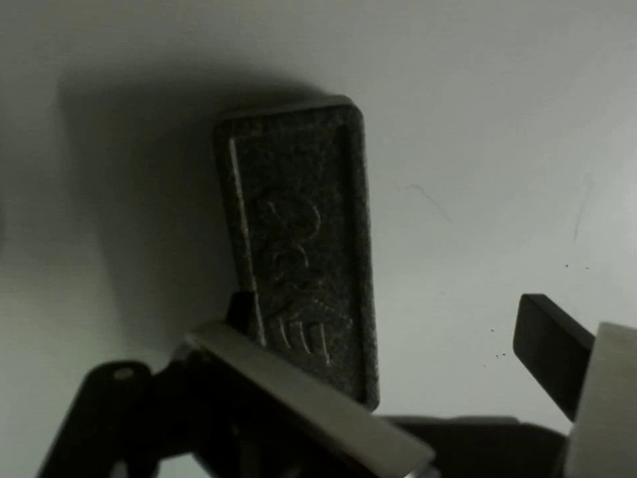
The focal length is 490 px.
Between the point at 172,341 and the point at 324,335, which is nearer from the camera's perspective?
the point at 324,335

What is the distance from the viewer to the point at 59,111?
0.555 feet

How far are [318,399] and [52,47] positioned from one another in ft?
0.488

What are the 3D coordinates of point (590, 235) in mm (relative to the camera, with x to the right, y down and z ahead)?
(118, -2, 218)

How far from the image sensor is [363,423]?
85 millimetres

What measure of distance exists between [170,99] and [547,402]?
22.8cm

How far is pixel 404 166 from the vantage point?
193 millimetres

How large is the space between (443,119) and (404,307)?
82 millimetres

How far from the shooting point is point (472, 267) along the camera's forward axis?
0.704 feet

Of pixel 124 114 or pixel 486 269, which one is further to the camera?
pixel 486 269

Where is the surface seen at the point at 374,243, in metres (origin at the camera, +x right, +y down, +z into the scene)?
(0.023, 0.002, 0.204)

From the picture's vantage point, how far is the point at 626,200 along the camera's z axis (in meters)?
0.214

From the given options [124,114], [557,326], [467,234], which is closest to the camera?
[557,326]

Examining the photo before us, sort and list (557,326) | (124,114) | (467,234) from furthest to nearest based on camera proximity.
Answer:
(467,234) > (124,114) > (557,326)

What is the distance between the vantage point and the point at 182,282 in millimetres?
199

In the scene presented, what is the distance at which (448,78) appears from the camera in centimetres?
18.3

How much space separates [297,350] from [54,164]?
113mm

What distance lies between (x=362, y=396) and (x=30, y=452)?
162 millimetres

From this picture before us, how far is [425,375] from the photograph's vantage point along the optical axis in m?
0.234

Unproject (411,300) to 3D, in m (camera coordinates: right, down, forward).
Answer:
(0.041, 0.027, 0.217)

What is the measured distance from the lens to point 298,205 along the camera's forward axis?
0.532ft

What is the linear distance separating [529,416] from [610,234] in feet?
0.328

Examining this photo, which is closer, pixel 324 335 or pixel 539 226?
pixel 324 335
